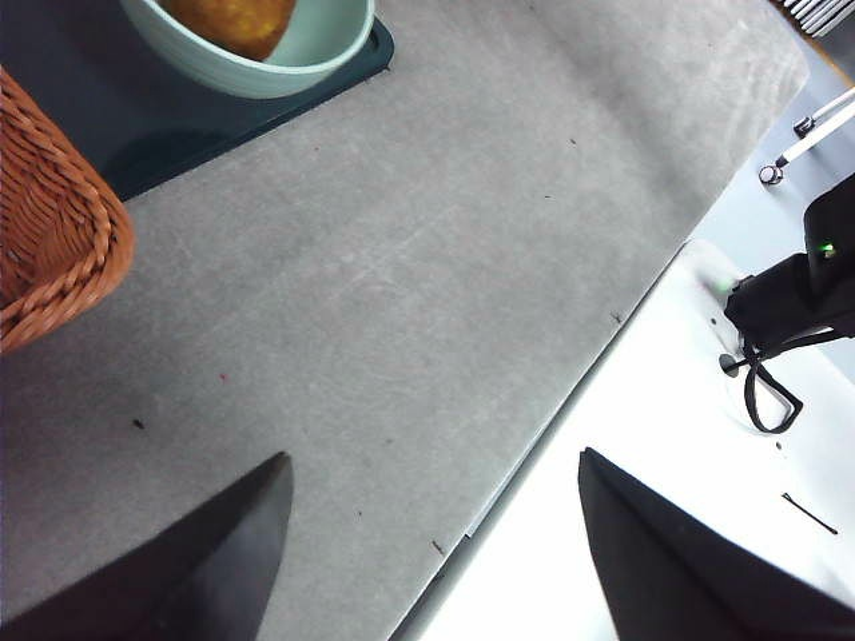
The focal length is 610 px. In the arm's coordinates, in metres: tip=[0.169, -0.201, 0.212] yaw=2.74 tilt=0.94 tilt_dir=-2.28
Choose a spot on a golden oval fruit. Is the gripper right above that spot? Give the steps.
Golden oval fruit: pixel (234, 20)
Going straight down, the gripper lands at: (277, 582)
Error right in the picture ≈ -0.068 m
Error up in the picture ≈ 0.246 m
Picture right, in the arm's axes = (cos(yaw), sin(yaw)) = (cos(2.74), sin(2.74)) = (-0.920, 0.391)
Picture up, in the arm's axes = (-sin(yaw), cos(yaw)) = (-0.391, -0.920)
Move = error right × picture right + error up × picture up = -0.068 × (-0.920, 0.391) + 0.246 × (-0.391, -0.920) = (-0.034, -0.253) m
New position = tip + move = (0.169, -0.201) + (-0.034, -0.253) = (0.135, -0.454) m
Distance to move = √((-0.034)² + (-0.253)²) = 0.255 m
Lined up (within 0.02 m)? 0.255 ≥ 0.02, so no
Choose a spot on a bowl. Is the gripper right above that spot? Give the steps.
Bowl: pixel (267, 82)
Going straight down, the gripper lands at: (277, 582)
Error right in the picture ≈ -0.046 m
Error up in the picture ≈ 0.208 m
Picture right, in the arm's axes = (cos(yaw), sin(yaw)) = (cos(2.74), sin(2.74)) = (-0.920, 0.391)
Picture up, in the arm's axes = (-sin(yaw), cos(yaw)) = (-0.391, -0.920)
Move = error right × picture right + error up × picture up = -0.046 × (-0.920, 0.391) + 0.208 × (-0.391, -0.920) = (-0.039, -0.209) m
New position = tip + move = (0.169, -0.201) + (-0.039, -0.209) = (0.130, -0.410) m
Distance to move = √((-0.039)² + (-0.209)²) = 0.213 m
Lined up (within 0.02 m)? 0.213 ≥ 0.02, so no
